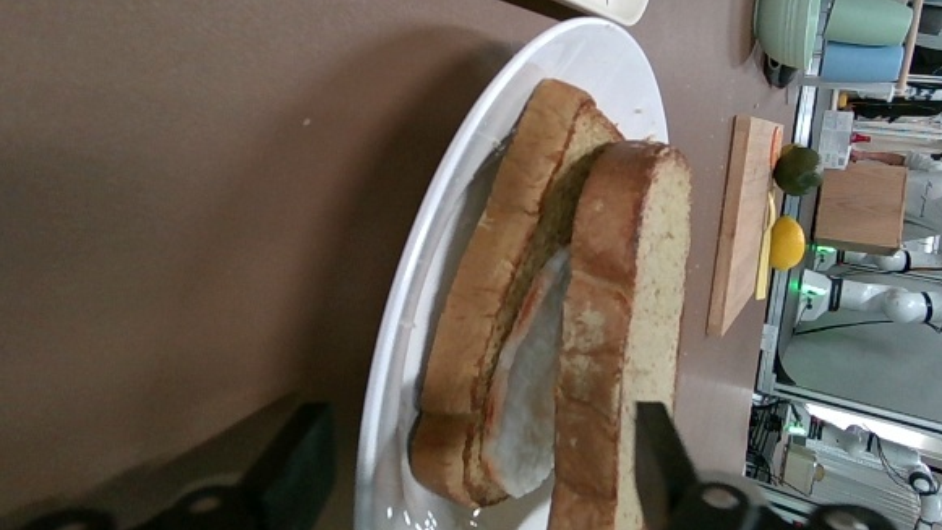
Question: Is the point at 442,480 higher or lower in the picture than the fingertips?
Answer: lower

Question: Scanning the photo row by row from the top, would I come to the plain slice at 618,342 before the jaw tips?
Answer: yes

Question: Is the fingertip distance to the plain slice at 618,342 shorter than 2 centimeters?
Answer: no

